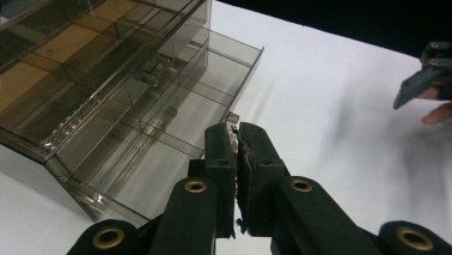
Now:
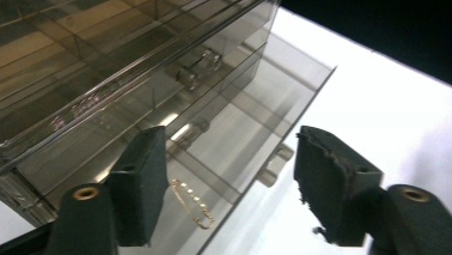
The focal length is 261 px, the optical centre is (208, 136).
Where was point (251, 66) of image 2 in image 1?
[202, 58]
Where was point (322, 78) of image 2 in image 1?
[254, 57]
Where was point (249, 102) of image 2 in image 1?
[206, 88]
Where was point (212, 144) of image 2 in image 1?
[183, 125]
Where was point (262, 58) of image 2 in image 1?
[209, 50]
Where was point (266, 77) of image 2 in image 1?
[216, 65]
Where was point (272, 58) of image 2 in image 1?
[216, 49]
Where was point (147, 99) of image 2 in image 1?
[126, 99]
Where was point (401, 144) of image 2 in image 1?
[329, 96]
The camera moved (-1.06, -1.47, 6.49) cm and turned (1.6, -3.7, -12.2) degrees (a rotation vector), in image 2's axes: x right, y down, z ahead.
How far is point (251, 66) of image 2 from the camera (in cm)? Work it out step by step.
In image 1: (202, 58)
Lens distortion: small
Corrected for the turn = (202, 58) rotated by (-1.6, 3.7, 12.2) degrees = (234, 68)
Shift in x = 234 - 251 = -17 px
Pixels from centre = 234 - 208 = 26 px
Depth = (focal length * move right - pixels from centre * move ahead) / shift = (261 * (-1.06) - 26 * 6.49) / (-17) = (-276.66 - 168.74) / (-17) = -445.4 / (-17) = 26.2 cm
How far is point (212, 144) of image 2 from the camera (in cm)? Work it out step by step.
In image 1: (183, 125)
Lens distortion: small
Corrected for the turn = (183, 125) rotated by (-1.6, 3.7, 12.2) degrees = (202, 129)
Shift in y = 129 - 144 = -15 px
Pixels from centre = 129 - 136 = -7 px
Depth = (focal length * move down - pixels from centre * move ahead) / shift = (261 * (-1.47) - (-7) * 6.49) / (-15) = (-383.67 - (-45.43)) / (-15) = -338.24 / (-15) = 22.5 cm
